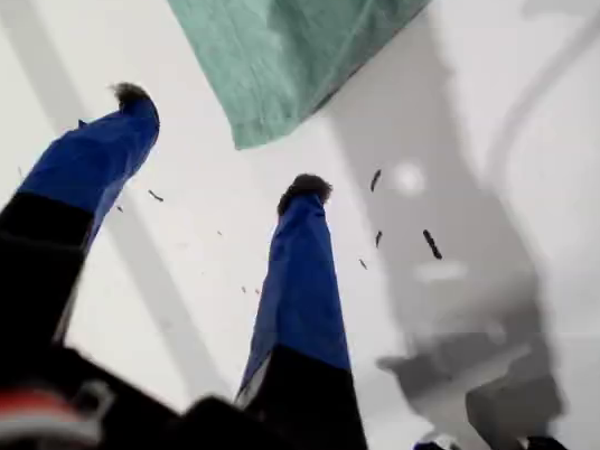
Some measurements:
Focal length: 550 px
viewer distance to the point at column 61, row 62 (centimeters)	28.2
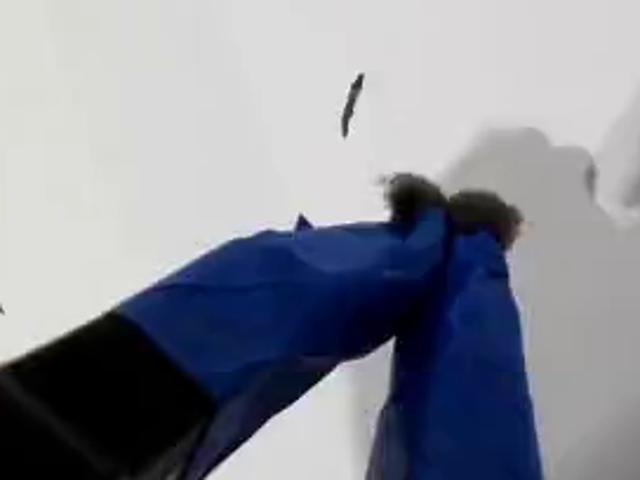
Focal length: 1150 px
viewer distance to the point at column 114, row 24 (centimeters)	23.6
